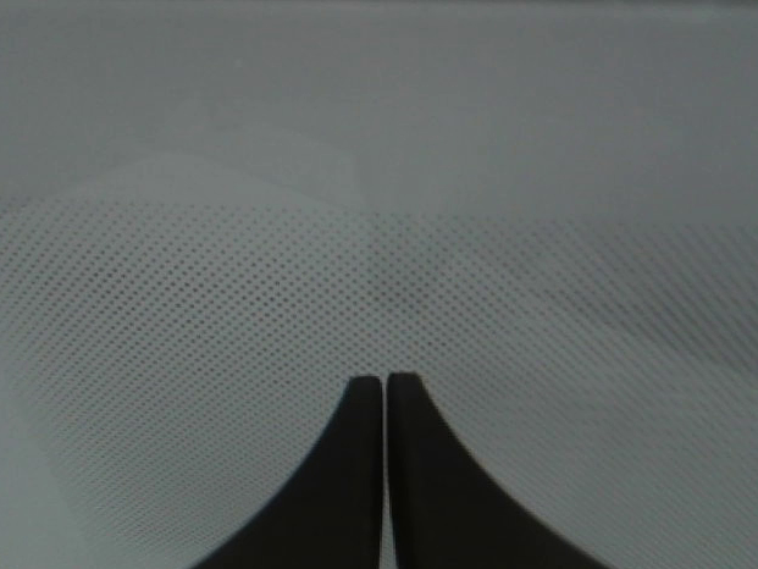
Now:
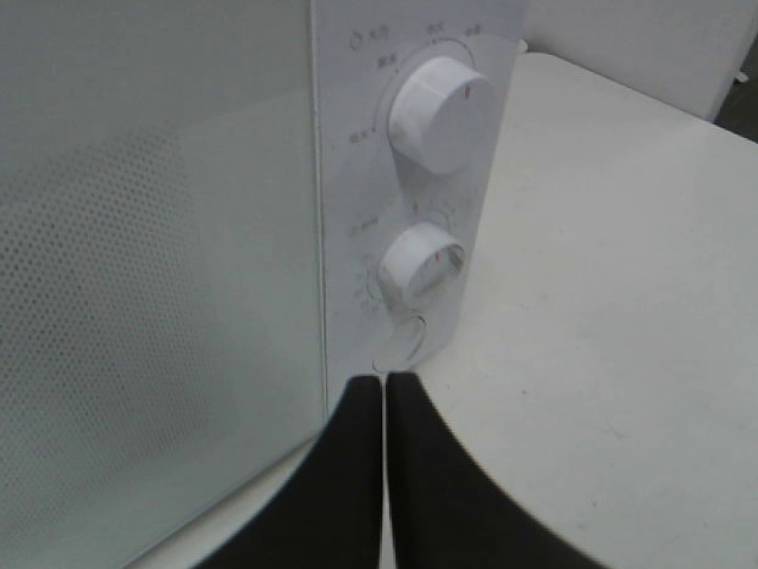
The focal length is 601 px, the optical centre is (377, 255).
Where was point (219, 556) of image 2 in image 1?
on the gripper
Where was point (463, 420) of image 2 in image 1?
out of view
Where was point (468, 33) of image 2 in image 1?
out of view
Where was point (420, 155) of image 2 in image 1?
out of view
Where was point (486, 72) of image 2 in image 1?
out of view
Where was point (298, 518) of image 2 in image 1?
on the gripper
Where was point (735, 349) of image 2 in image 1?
out of view
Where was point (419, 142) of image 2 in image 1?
out of view
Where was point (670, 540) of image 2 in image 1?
out of view
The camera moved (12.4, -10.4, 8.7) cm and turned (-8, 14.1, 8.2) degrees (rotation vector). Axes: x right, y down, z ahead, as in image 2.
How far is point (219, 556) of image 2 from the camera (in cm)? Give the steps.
Match in image 1: it moves with the camera, so can't triangulate
Depth by eye ≈ 6.5 cm
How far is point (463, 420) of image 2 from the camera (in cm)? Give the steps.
Match in image 1: out of view, so can't triangulate
Depth by eye ≈ 33.3 cm
